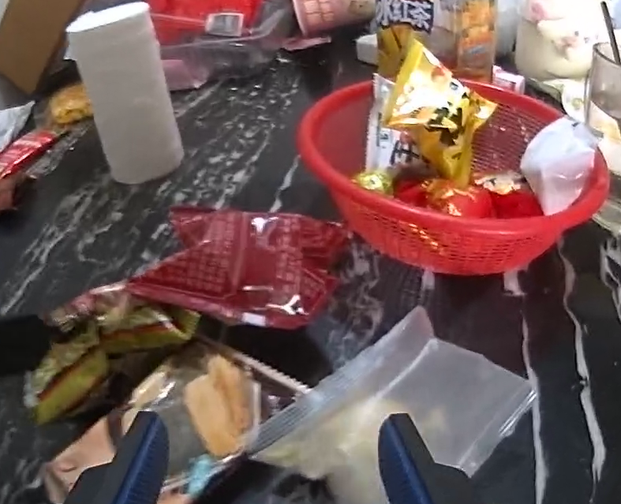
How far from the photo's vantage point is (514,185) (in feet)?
0.866

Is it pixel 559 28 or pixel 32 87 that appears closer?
pixel 559 28

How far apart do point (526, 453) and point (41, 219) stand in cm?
35.2

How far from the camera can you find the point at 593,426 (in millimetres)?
179

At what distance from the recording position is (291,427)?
0.555 ft

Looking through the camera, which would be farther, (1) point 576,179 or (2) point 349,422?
(1) point 576,179

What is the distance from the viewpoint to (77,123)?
46.8 centimetres

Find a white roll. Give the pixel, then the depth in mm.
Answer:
(126, 99), 315 mm

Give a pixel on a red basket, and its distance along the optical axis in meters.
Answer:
(447, 229), 0.198 meters

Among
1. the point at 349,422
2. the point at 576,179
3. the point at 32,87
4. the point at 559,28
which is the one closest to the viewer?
the point at 349,422

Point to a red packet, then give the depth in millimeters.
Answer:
(244, 267), 196 millimeters

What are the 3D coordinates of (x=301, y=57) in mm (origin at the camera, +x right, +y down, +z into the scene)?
(-8, -235, 554)

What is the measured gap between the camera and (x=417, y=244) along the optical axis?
0.221 metres

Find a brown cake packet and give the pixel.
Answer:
(204, 401)

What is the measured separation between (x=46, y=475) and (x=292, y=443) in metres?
0.101

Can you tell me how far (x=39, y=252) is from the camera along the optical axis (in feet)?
0.981

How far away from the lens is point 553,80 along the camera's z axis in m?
0.413

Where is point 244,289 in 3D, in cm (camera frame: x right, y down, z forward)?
(-2.7, 1.5, 19.7)

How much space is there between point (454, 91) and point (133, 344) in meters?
0.222

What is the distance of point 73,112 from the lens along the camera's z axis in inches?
18.20

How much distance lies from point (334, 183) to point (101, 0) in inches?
17.50

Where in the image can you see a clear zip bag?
[419, 386]
